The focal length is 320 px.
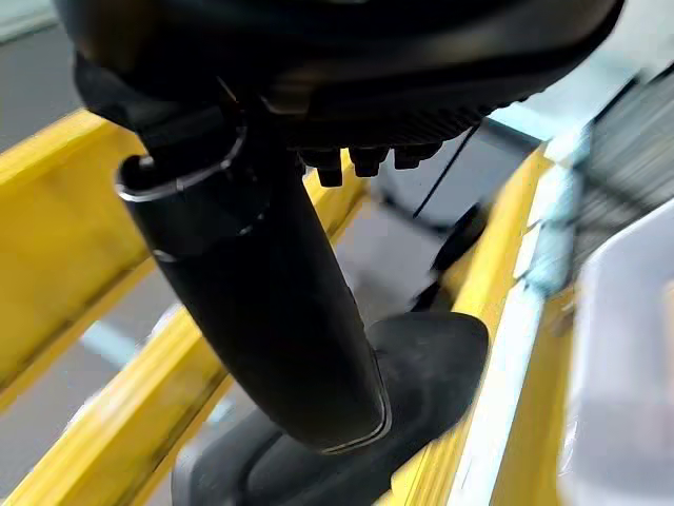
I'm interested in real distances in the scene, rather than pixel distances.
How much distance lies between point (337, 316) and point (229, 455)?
16.2 cm

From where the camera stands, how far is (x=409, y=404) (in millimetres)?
135

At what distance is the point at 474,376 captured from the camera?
14.7cm

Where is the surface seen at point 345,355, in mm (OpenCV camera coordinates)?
(3, 23, 79)

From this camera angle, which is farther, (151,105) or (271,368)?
(271,368)

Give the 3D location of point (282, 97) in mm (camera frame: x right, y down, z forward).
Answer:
(-9, -27, 52)

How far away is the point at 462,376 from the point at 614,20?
132mm

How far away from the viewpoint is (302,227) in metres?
0.061

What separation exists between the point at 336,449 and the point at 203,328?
0.205 feet

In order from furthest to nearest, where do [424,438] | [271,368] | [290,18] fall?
[424,438], [271,368], [290,18]

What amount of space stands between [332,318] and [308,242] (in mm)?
20

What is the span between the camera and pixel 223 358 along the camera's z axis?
74 mm

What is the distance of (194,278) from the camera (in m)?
0.059

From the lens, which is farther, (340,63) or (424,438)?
(424,438)

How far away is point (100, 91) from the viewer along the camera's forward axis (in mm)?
46

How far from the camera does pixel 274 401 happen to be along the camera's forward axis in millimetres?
81

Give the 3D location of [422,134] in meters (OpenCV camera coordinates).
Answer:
(0.018, -0.027, 0.066)

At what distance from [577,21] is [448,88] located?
0.019 metres

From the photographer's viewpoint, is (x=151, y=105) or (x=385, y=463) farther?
(x=385, y=463)

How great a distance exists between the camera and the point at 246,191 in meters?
0.053

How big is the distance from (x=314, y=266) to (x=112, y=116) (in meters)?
0.041

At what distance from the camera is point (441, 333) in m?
0.157

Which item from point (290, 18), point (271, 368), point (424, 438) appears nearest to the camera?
point (290, 18)
